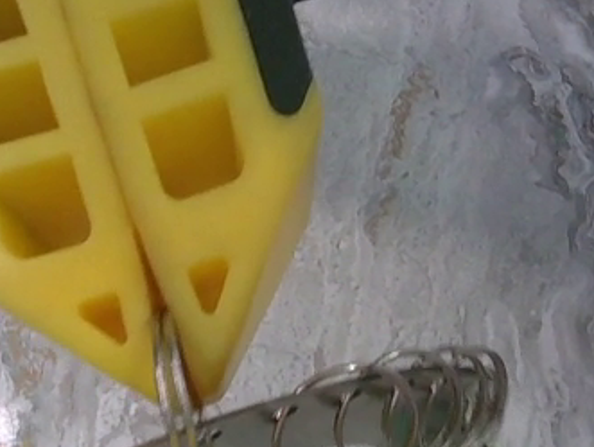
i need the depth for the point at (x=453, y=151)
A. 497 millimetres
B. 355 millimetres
B
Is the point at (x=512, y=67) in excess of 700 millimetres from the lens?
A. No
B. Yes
A
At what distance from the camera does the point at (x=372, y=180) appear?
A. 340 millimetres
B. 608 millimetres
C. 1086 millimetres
A
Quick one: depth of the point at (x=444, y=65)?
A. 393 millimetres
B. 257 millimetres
A
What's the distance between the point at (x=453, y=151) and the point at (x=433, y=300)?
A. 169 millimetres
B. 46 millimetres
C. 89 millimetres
C
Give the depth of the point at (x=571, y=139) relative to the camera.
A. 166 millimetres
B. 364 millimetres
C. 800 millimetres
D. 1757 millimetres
B
